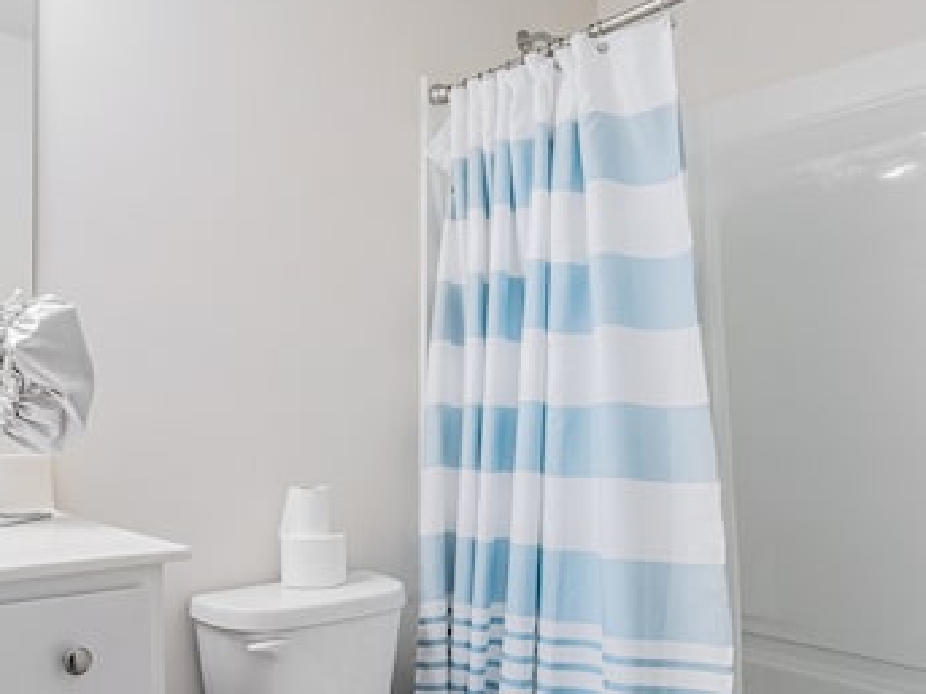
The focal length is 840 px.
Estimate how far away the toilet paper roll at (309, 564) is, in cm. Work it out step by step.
Edges: (279, 560), (347, 560)
Real size: about 13.6 cm
Size in the image = 347 - 279 = 68 px
Depth = focal length * real size / size in the image = 840 * 13.6 / 68 = 168.0 cm
